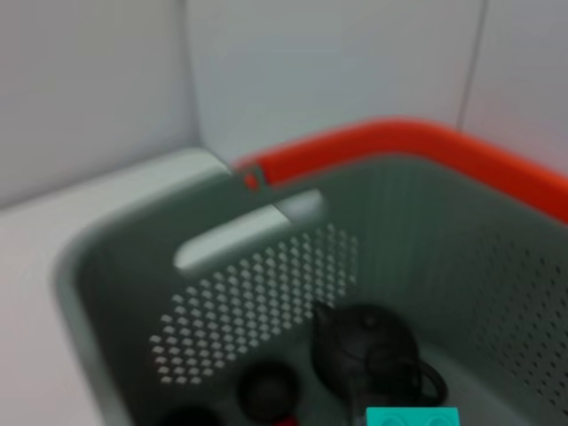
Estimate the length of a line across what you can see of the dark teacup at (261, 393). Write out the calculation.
Real size ≈ 4.6 cm
Edges: (237, 393), (299, 393)
Apparent size = 299 − 237 = 62 px
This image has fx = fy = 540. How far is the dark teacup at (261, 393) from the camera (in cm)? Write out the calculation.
Depth = focal length × real size / apparent size = 540 × 4.6 / 62 = 40.1 cm
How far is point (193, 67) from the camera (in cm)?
66.0
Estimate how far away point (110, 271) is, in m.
0.287
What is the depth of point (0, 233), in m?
0.585
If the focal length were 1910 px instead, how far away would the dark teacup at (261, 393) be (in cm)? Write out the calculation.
Depth = focal length × real size / apparent size = 1910 × 4.6 / 62 = 141.7 cm
